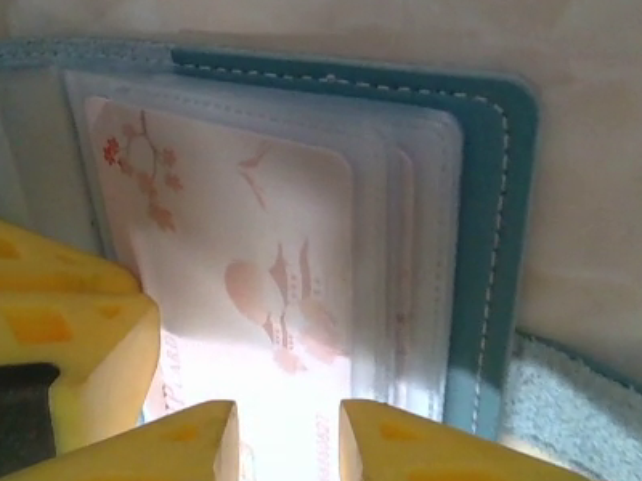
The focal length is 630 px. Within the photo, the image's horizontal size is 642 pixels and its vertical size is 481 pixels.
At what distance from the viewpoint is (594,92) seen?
0.256 ft

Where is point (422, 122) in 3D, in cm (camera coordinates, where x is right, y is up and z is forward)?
(1.3, 1.6, 8.4)

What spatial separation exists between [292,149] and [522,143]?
0.032 meters

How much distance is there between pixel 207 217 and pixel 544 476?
0.204ft

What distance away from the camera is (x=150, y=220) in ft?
0.369

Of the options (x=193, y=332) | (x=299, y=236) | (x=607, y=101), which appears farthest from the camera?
(x=193, y=332)

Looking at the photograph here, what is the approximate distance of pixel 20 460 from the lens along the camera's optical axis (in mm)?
84

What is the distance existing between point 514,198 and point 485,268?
12mm

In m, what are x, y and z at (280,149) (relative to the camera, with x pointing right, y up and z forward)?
(-0.006, 0.013, 0.093)

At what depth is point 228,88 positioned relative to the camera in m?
0.095

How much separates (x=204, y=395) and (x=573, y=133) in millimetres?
86

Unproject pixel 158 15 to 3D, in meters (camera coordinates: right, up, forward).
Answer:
(-0.027, 0.037, 0.101)

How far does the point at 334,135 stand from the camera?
88mm

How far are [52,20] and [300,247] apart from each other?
0.211ft

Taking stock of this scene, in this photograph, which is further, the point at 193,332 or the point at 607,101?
the point at 193,332

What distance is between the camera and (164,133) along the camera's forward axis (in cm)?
10.2

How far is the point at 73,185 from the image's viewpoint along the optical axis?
0.395ft

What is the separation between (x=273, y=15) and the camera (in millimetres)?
92

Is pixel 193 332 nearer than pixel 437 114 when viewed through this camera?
No

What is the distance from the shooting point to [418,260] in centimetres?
9.4

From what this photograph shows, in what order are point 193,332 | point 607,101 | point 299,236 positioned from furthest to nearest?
point 193,332
point 299,236
point 607,101

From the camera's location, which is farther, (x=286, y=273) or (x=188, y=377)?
(x=188, y=377)
